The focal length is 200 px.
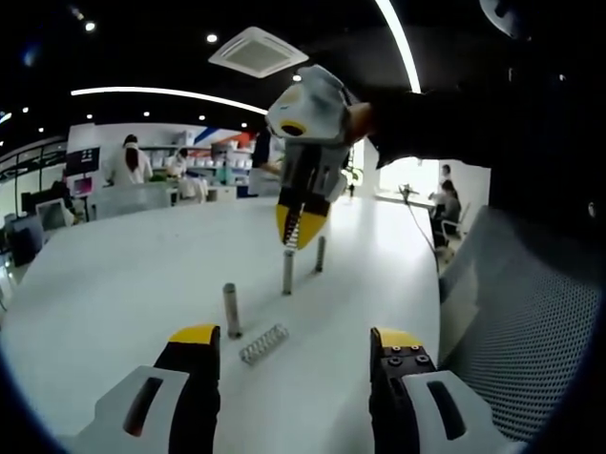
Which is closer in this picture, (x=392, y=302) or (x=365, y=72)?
(x=392, y=302)

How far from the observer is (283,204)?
0.247 m

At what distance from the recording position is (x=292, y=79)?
286.9 centimetres

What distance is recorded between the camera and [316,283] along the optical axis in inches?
11.62

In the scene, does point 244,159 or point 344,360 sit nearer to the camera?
point 344,360

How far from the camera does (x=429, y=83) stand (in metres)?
2.114

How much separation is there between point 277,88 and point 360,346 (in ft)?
13.467

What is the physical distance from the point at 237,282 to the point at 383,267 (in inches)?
10.50

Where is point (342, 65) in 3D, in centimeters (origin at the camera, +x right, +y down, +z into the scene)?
(60.9, -251.0, 234.2)

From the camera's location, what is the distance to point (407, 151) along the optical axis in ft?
0.808

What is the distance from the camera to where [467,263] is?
25.1 cm

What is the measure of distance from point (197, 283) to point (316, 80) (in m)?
0.298

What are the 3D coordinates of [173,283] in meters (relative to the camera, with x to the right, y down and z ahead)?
(-0.195, 0.084, 0.249)

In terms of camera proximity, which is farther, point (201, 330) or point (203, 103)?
point (203, 103)

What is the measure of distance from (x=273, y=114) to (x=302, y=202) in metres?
0.111

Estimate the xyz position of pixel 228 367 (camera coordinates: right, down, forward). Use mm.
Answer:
(-63, 119, 133)

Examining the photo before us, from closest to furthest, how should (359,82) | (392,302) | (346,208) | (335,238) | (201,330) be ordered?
(201,330)
(392,302)
(335,238)
(346,208)
(359,82)

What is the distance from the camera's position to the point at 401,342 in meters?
0.086

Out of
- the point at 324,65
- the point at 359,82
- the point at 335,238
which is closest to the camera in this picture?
the point at 335,238

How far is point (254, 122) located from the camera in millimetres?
4710

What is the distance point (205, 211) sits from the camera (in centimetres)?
87.5

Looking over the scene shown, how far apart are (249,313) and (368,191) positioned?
4.636 meters

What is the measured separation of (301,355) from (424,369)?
4.94 inches
